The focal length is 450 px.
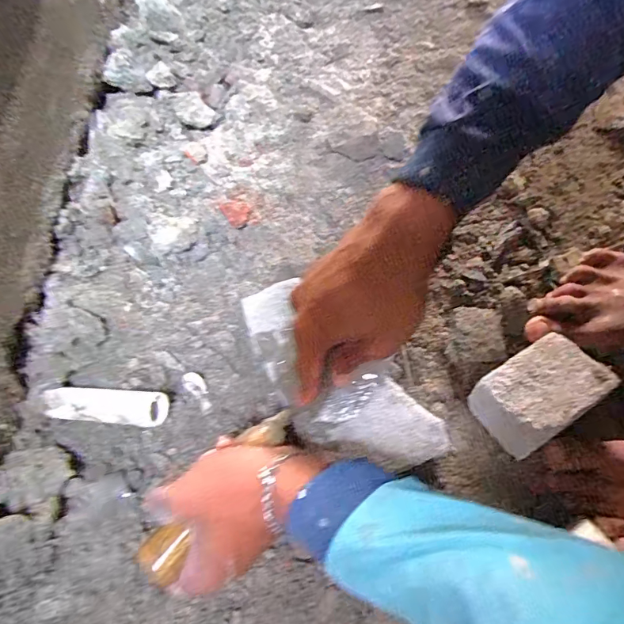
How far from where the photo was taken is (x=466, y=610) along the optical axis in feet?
0.715

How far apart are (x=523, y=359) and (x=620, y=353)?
0.114 m

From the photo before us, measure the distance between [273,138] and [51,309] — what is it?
13.09 inches

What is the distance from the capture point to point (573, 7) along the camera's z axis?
0.261 metres

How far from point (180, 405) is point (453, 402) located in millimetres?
285

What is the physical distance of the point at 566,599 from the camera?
0.673 feet

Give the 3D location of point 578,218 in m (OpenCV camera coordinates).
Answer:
(0.318, -0.111, 0.536)

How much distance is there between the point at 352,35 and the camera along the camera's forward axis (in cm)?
63.9

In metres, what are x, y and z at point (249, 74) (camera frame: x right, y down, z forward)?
(-0.083, -0.317, 0.601)

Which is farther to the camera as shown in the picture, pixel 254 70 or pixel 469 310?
pixel 254 70

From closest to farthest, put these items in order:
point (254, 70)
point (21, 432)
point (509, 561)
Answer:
point (509, 561)
point (21, 432)
point (254, 70)

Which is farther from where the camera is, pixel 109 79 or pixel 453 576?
pixel 109 79

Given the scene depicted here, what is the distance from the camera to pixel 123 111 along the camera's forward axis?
1.893 feet

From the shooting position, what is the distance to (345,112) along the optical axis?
56.9cm

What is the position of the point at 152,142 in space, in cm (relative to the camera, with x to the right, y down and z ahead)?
(-20.2, -21.4, 56.7)

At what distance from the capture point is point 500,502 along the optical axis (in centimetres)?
43.6

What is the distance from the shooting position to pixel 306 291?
316 mm

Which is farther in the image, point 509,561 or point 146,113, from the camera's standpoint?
point 146,113

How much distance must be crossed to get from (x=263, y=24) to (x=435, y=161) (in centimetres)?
51.7

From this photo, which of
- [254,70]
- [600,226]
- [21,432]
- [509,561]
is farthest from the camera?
[254,70]

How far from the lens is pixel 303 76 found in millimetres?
603

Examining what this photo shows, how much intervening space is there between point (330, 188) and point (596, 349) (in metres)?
0.340

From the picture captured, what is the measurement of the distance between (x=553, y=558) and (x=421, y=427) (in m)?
0.165
